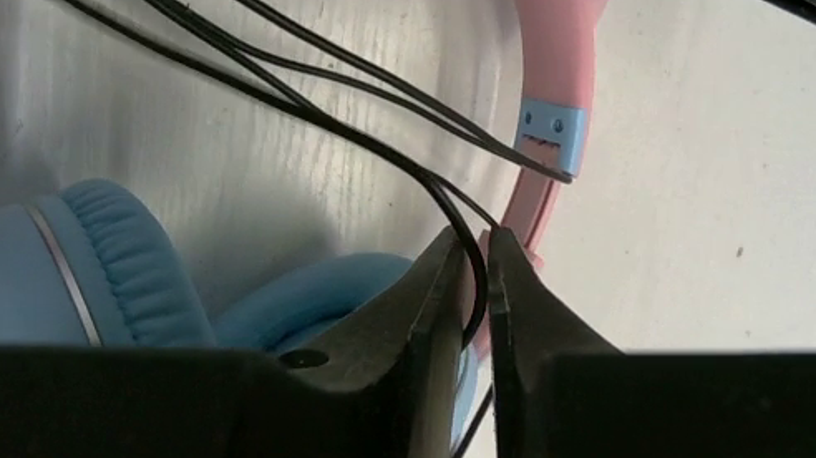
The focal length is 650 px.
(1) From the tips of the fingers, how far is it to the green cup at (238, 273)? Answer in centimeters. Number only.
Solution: Green cup not found.
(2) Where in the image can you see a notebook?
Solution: Not in this picture.
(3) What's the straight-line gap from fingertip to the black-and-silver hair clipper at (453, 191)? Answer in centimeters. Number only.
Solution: Not in this picture.
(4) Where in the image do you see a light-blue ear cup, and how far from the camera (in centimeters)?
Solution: (123, 244), 11.6 centimeters
